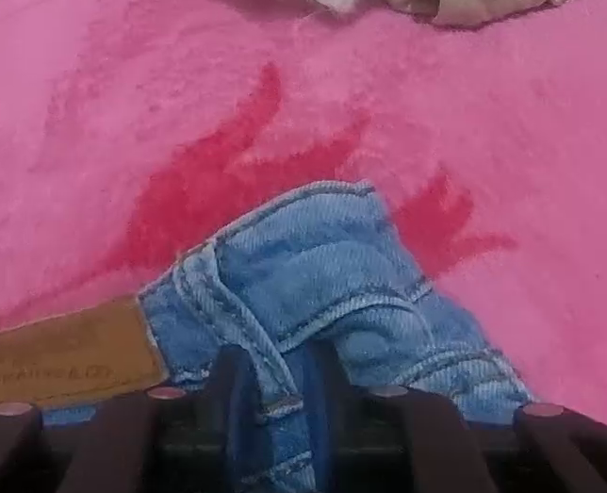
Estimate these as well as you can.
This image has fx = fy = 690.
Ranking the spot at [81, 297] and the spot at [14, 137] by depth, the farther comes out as the spot at [14, 137].
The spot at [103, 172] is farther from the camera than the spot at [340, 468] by 12.4 centimeters.
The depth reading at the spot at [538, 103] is 20.7 centimeters.
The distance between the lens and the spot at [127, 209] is 20.5 centimeters.
